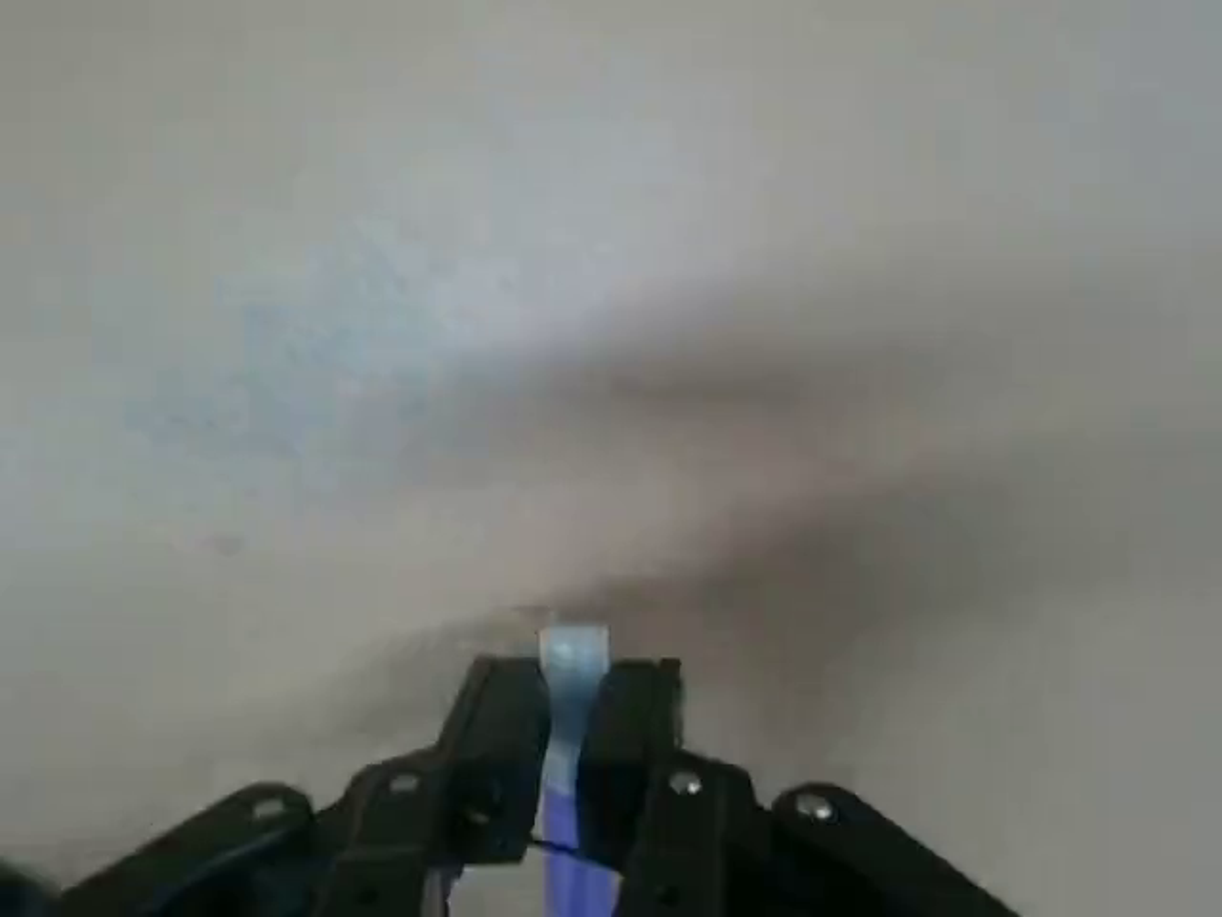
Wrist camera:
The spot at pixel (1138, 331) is 0 millimetres above the work surface.
